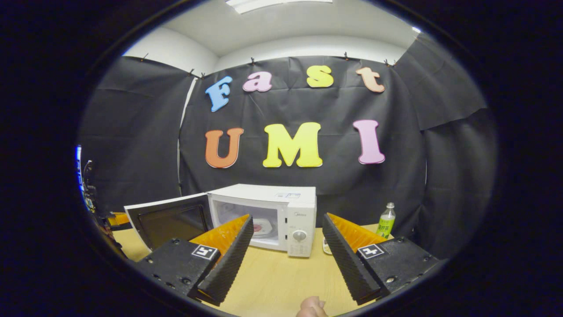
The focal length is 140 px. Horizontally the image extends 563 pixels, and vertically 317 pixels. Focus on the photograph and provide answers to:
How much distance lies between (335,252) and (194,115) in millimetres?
1321

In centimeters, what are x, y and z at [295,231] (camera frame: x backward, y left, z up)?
(-38.0, -3.8, -24.3)

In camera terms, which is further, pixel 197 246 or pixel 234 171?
pixel 234 171

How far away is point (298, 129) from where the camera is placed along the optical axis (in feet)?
2.78

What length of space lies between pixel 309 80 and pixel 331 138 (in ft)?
1.67

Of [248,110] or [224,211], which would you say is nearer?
[224,211]

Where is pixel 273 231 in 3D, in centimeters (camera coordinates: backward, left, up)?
(-54.0, 4.0, -34.2)

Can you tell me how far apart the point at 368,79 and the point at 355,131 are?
1.734ft

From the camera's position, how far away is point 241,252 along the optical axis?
0.301 ft

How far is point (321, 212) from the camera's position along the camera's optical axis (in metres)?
0.76

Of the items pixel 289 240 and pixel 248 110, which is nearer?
pixel 289 240

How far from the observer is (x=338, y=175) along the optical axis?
75.1 centimetres

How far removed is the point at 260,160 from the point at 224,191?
369mm

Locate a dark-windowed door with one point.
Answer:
(169, 220)

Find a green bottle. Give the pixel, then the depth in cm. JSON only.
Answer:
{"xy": [386, 220], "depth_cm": 37.4}

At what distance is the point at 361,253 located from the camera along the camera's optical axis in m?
0.06

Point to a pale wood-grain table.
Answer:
(281,273)

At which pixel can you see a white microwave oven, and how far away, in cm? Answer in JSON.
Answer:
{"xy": [281, 211], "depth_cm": 41.9}

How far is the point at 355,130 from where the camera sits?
0.75m

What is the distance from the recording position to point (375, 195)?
27.50 inches

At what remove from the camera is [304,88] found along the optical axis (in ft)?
2.79
